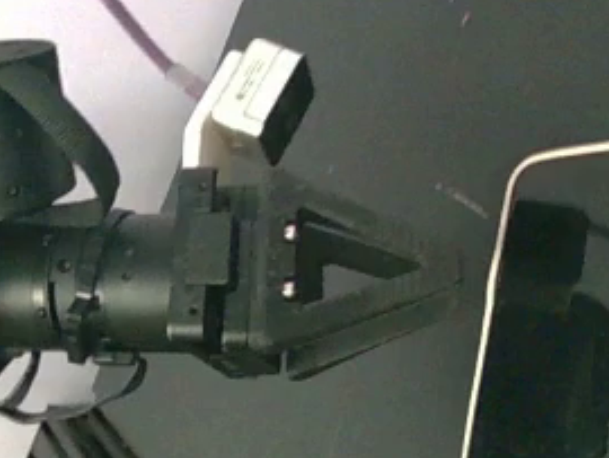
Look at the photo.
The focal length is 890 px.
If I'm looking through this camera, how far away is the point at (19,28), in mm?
Roughly 671 millimeters.
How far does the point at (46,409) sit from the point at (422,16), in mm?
Approximately 467 millimeters.
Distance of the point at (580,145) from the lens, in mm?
Looks like 363 millimeters.
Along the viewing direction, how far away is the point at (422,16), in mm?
Roughly 481 millimeters from the viewpoint.
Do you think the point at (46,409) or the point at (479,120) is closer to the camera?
The point at (479,120) is nearer the lens.
